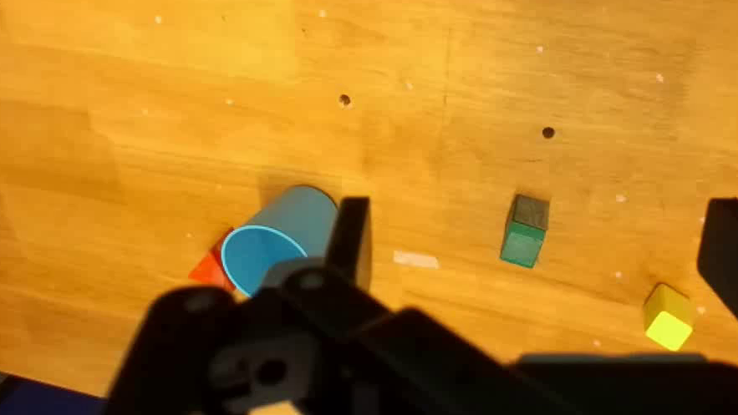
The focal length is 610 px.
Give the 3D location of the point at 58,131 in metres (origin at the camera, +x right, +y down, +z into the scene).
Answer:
(-0.290, -0.073, 0.609)

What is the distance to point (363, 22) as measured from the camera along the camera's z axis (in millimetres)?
454

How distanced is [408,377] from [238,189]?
50.5 cm

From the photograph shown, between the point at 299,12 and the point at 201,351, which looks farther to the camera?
the point at 299,12

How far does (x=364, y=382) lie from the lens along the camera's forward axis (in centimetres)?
9.6

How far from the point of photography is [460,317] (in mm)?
564

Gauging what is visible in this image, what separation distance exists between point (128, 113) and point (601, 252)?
1.404ft

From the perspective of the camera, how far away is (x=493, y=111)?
454 mm

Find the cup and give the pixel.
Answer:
(266, 255)

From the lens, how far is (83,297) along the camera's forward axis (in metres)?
0.727

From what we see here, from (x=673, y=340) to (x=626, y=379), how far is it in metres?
0.433

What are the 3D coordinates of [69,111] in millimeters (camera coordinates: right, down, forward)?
(-272, -89, 590)

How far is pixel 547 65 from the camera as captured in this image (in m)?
0.423

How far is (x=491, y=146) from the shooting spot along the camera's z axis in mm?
469

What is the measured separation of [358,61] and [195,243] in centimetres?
26.7

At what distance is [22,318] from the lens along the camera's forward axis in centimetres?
78.9

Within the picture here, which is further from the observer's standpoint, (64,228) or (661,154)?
(64,228)

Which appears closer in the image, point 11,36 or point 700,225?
point 700,225
